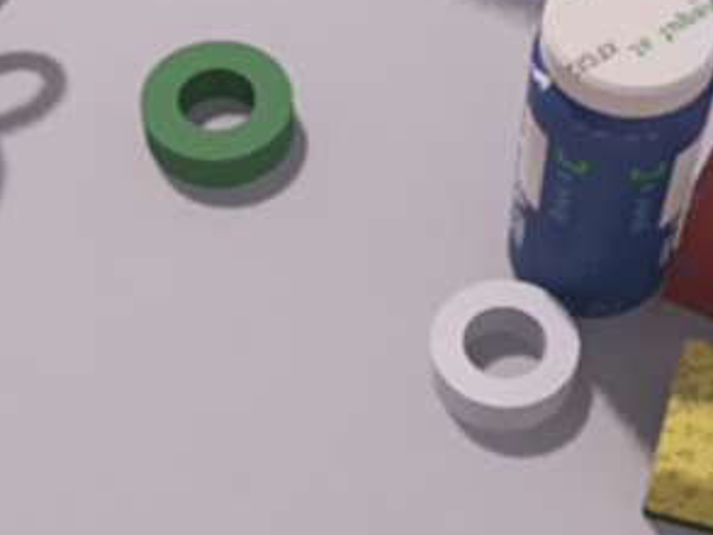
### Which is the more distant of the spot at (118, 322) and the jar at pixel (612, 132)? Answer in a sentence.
Of the spot at (118, 322) and the jar at pixel (612, 132), the more distant from the viewpoint is the spot at (118, 322).

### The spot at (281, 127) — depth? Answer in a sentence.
From the viewpoint of this photo, the spot at (281, 127) is 0.694 m away.

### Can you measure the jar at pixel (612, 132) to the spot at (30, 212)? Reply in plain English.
Straight-line distance, the jar at pixel (612, 132) to the spot at (30, 212): 0.252 m.

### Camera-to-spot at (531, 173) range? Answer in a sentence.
By my estimate, the spot at (531, 173) is 0.611 m from the camera.

